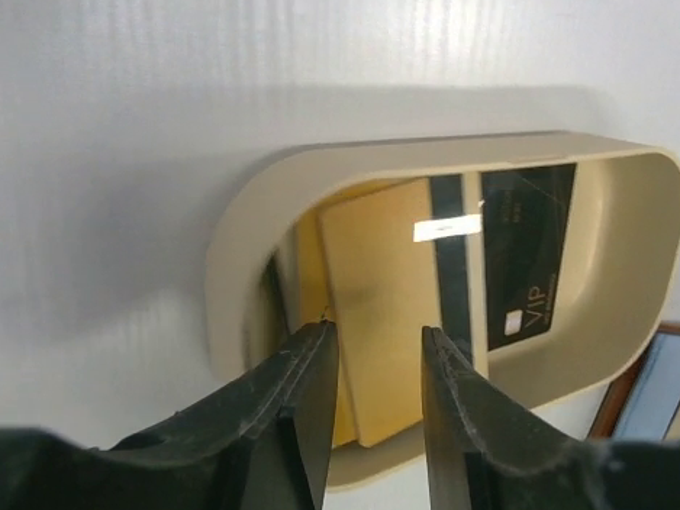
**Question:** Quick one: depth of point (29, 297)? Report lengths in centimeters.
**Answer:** I'd say 16 centimeters.

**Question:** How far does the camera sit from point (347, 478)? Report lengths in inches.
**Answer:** Looks like 7 inches.

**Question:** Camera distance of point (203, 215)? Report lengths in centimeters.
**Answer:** 17 centimeters from the camera.

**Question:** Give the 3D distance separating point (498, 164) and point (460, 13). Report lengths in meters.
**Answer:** Roughly 0.06 meters.

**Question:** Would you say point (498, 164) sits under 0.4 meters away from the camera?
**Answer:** Yes

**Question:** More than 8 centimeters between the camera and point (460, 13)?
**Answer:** Yes

